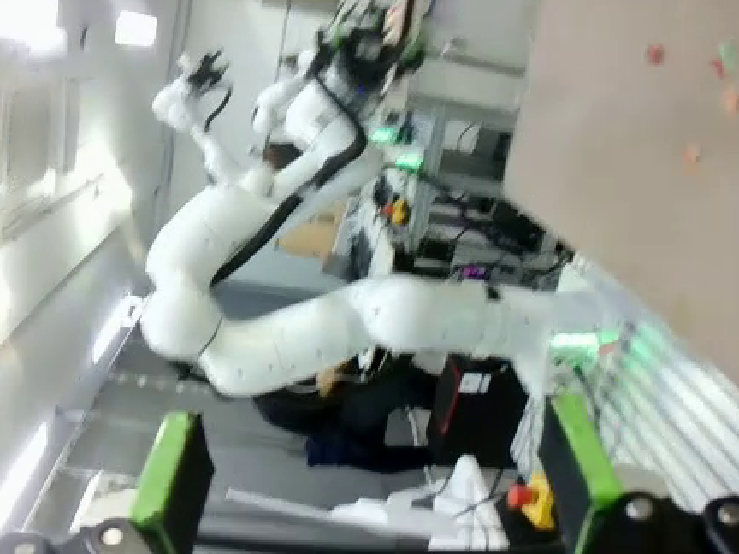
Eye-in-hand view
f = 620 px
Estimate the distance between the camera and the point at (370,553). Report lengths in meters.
0.61
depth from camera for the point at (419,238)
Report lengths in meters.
2.37
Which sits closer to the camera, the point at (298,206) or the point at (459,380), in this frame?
point at (298,206)
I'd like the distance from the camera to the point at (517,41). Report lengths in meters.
3.38
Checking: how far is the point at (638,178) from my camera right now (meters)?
0.67
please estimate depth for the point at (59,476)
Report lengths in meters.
3.06
